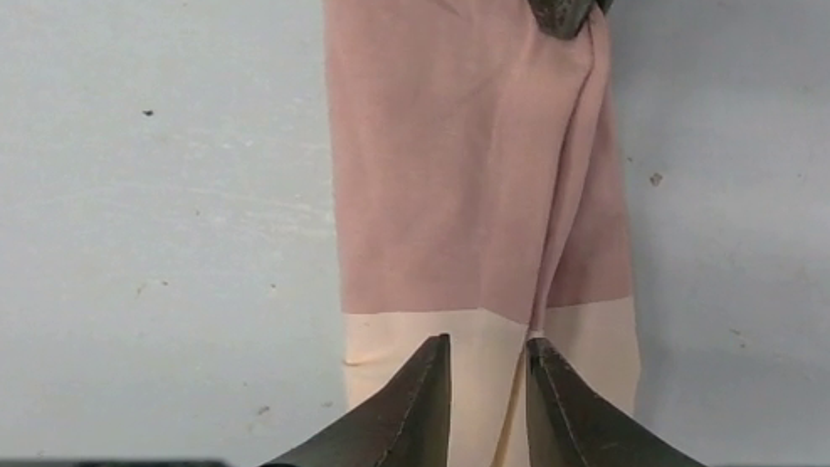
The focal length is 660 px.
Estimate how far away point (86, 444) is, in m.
0.207
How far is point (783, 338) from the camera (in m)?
0.219
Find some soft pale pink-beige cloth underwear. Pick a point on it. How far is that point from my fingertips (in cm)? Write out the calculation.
Where the fingertips would meet: pixel (486, 352), depth: about 14.9 cm
Soft pale pink-beige cloth underwear: pixel (481, 219), depth: about 19.1 cm
Forward = object depth - fingertip depth = 19.1 - 14.9 = 4.2 cm
Right of the fingertips: about -0.2 cm
Down from the fingertips: about -3.4 cm
Straight-line distance = sqrt(forward^2 + right^2 + down^2) = sqrt(4.2^2 + (-0.2)^2 + (-3.4)^2) = 5.4 cm
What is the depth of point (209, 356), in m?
0.207
